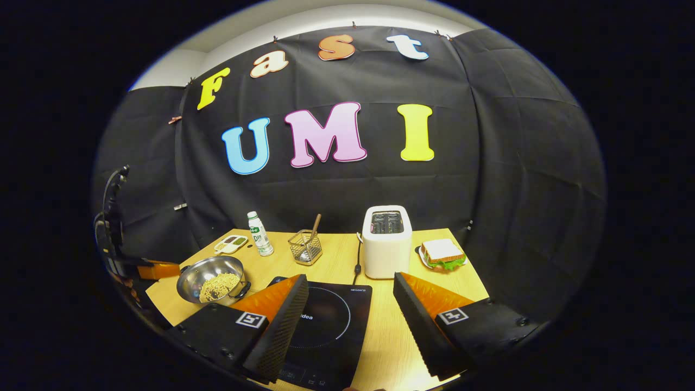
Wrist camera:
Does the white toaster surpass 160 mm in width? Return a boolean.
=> false
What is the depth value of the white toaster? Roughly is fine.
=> approx. 368 mm
